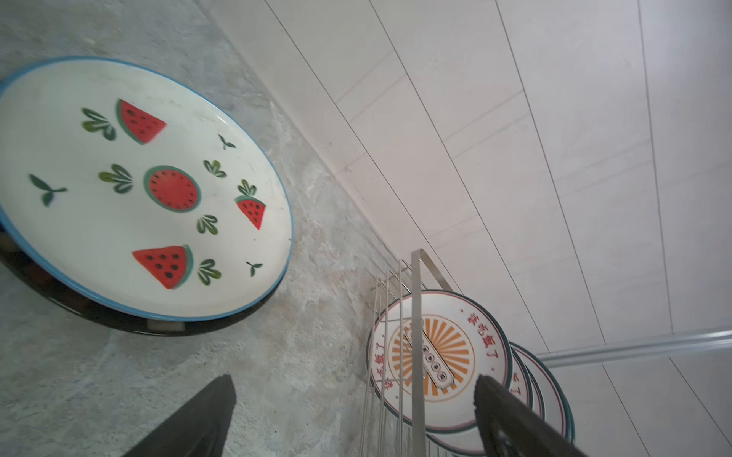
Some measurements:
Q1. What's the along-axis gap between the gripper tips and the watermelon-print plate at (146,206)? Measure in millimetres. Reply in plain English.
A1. The along-axis distance from the fingertips to the watermelon-print plate at (146,206) works out to 123 mm.

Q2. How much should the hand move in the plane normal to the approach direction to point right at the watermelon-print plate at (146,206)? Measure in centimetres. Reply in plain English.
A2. The alignment correction needed for the watermelon-print plate at (146,206) in the tool frame is 15.3 cm left and 2.5 cm up.

